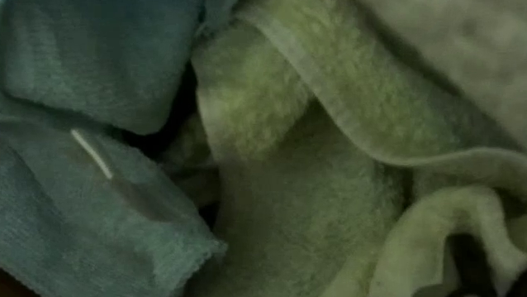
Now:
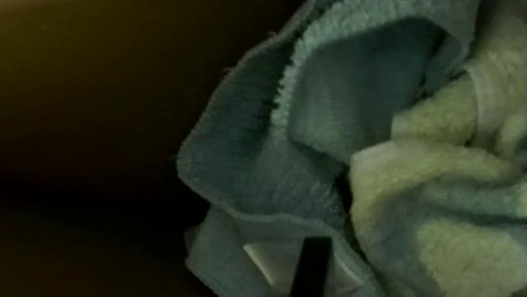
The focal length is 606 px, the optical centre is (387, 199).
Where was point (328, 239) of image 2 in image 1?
on the gripper
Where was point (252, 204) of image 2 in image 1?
[20, 143]
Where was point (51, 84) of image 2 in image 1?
out of view
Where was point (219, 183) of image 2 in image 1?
out of view
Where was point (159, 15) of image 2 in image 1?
out of view
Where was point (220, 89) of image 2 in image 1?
out of view
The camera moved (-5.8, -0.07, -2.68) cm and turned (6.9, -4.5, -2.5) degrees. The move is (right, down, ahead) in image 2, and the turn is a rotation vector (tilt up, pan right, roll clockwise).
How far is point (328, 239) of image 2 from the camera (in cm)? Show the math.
In image 1: it moves with the camera, so can't triangulate
Depth ≈ 15.2 cm
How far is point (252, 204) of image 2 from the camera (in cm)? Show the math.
In image 1: (20, 143)
Lens distortion: small
Without the rotation = (20, 143) rotated by (-6.9, 4.5, 2.5) degrees = (85, 203)
Shift in x = 85 - 252 = -167 px
Pixels from centre = 85 - 387 = -302 px
Depth = (focal length · move right - pixels from centre · move ahead) / shift = (606 · (-5.8) - (-302) · (-2.68)) / (-167) = (-3514.8 - 809.36) / (-167) = -4324.16 / (-167) = 25.9 cm
